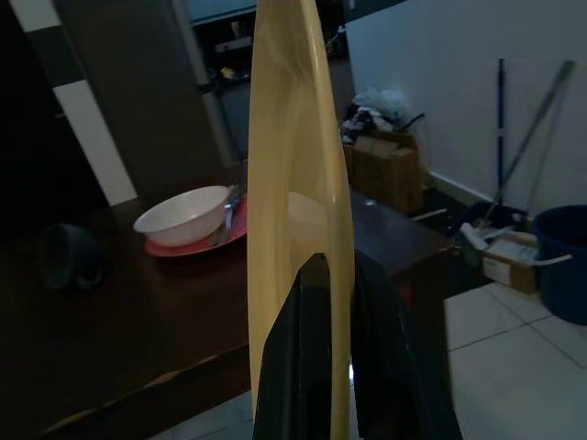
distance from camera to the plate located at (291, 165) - 184 millimeters.
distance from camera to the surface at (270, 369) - 67 millimeters.
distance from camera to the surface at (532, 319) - 1132 millimeters.
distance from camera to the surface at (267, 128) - 195 millimeters.
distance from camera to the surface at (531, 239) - 1262 millimeters.
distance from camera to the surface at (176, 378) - 331 millimeters.
